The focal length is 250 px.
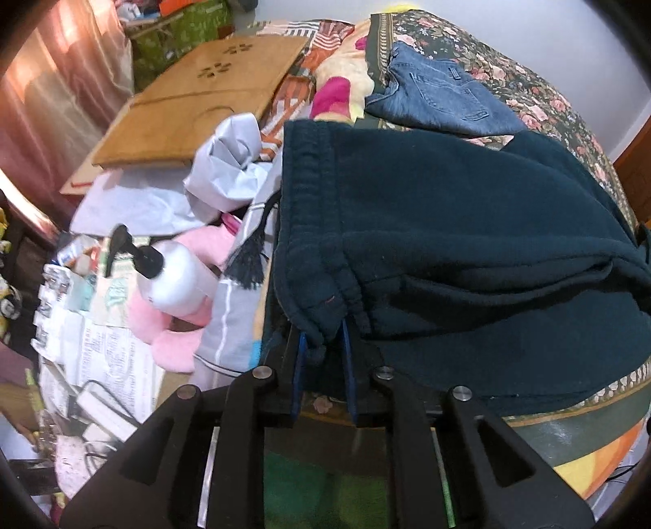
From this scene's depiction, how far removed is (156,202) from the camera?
0.336m

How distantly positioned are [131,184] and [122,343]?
0.285 meters

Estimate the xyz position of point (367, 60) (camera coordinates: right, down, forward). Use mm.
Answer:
(79, -399, 368)

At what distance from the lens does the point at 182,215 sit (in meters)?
0.327

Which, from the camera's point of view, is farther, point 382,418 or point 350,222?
point 350,222

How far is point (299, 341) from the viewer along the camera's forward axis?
95 mm

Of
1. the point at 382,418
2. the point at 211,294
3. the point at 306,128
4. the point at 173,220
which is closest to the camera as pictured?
the point at 382,418

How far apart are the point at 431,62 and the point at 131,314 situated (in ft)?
2.237

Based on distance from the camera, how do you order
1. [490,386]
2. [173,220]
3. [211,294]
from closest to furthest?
[490,386] → [211,294] → [173,220]

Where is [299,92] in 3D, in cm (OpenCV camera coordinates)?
(-5.3, -32.0, 38.9)

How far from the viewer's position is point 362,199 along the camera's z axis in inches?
5.37

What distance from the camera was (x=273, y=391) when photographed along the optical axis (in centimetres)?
7.1

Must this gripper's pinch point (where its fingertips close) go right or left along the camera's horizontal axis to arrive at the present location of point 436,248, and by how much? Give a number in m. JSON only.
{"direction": "right", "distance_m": 0.052}

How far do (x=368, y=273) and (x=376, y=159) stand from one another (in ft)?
0.255

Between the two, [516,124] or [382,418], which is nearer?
[382,418]

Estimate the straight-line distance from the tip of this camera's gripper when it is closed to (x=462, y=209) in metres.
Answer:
0.106

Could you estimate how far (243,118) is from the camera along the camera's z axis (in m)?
0.269

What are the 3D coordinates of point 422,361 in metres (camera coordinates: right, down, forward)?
(0.050, 0.053, 0.118)

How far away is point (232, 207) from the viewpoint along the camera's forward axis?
27.7 cm

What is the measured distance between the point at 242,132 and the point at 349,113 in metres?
0.135

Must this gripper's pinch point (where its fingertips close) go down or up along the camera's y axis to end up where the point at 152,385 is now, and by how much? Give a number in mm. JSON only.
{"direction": "down", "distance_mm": 126}

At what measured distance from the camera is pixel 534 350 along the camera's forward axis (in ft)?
0.361

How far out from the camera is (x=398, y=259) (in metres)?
0.112

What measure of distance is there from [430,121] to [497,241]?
23.9 centimetres

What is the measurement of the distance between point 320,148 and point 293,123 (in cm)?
3.5

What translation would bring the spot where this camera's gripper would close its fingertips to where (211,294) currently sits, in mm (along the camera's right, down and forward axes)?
(-115, -3, 99)
